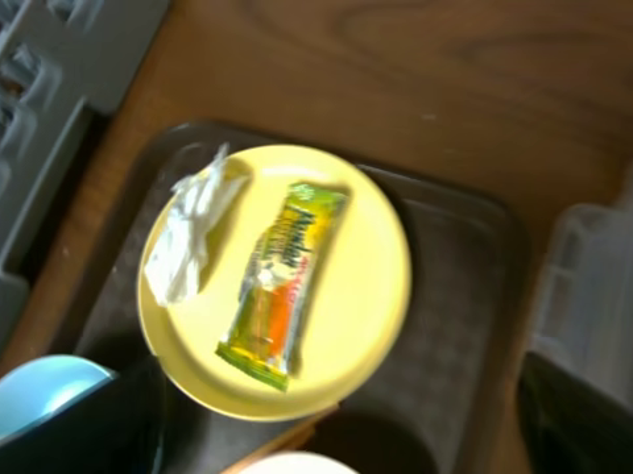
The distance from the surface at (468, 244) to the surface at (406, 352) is 8.5 centimeters.
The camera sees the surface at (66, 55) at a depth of 31.8 centimeters.
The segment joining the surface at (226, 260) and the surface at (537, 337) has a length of 21.6 centimeters.
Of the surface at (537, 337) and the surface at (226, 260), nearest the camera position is the surface at (537, 337).
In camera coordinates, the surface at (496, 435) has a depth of 25.7 centimeters.
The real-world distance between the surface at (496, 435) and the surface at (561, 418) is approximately 21.6 centimeters.
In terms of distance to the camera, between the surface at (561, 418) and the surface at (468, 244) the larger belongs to the surface at (468, 244).
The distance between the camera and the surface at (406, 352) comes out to 27.8 centimeters.
